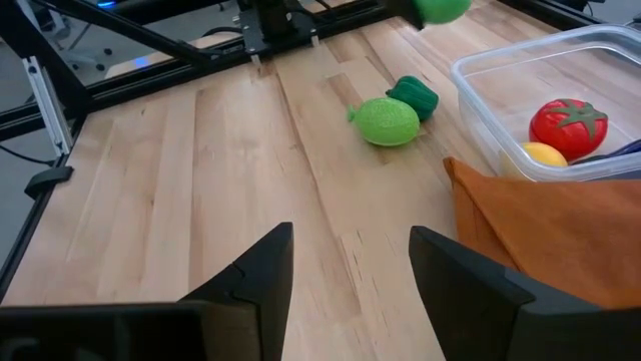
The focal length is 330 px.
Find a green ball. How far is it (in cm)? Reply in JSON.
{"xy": [386, 118], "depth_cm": 33.1}
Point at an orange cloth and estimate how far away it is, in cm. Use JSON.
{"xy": [557, 230], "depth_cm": 20.3}
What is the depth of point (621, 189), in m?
0.202
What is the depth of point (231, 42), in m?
0.595
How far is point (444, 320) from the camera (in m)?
0.085
